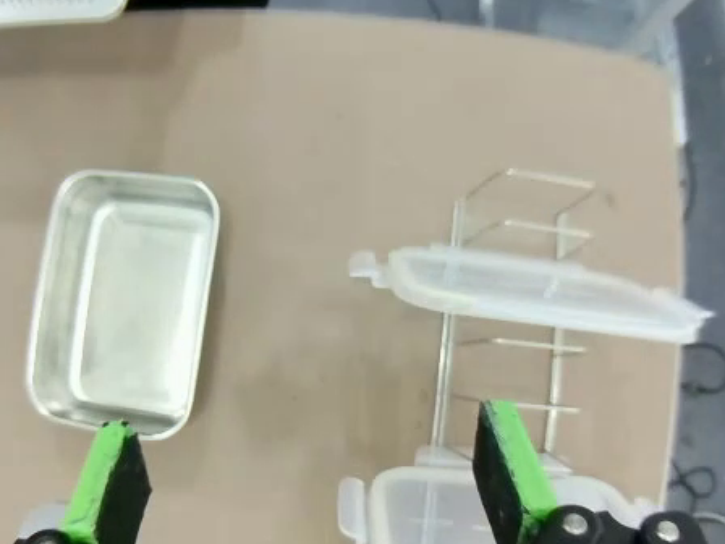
The surface at [703, 85] and the surface at [474, 23] sit about 711 mm from each other.
Measured from the camera, the surface at [191, 353] is 438 mm away.
The distance from the camera to the surface at [690, 350] minus the distance to the surface at [410, 115] comes out to 896 mm.
The photo places the surface at [474, 23] at a depth of 1405 mm.
The estimated depth of the surface at [329, 496] from the camera is 430 mm.
Of the surface at [228, 62] and the surface at [703, 85], the camera is farther from the surface at [703, 85].
The distance of the surface at [410, 115] from the surface at [191, 353] is about 257 mm.
